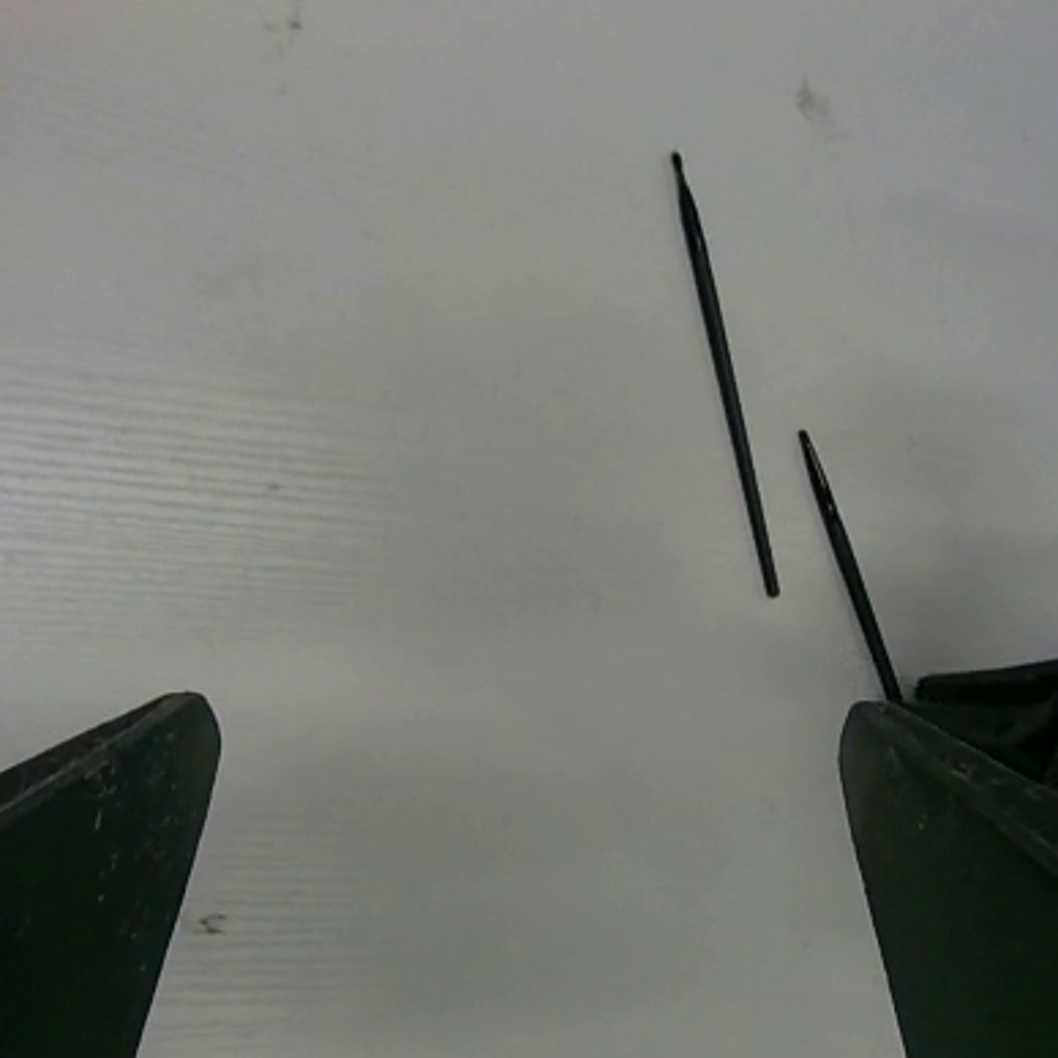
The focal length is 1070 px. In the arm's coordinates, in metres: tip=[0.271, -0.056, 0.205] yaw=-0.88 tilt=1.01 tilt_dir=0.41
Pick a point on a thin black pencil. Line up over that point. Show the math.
Thin black pencil: at (691, 211)
Spot straight below the gripper: (292, 689)
Gap right in the picture ≈ 0.132 m
Gap up in the picture ≈ 0.167 m
Picture right, in the arm's axes = (cos(yaw), sin(yaw)) = (cos(-0.88), sin(-0.88)) = (0.637, -0.771)
Picture up, in the arm's axes = (-sin(yaw), cos(yaw)) = (0.771, 0.637)
Move = gap right × picture right + gap up × picture up = 0.132 × (0.637, -0.771) + 0.167 × (0.771, 0.637) = (0.213, 0.005) m
New position = tip + move = (0.271, -0.056) + (0.213, 0.005) = (0.484, -0.051) m
Length of the move = √(0.213² + 0.005²) = 0.213 m
Already lined up (within 0.02 m)? 0.213 ≥ 0.02, so no
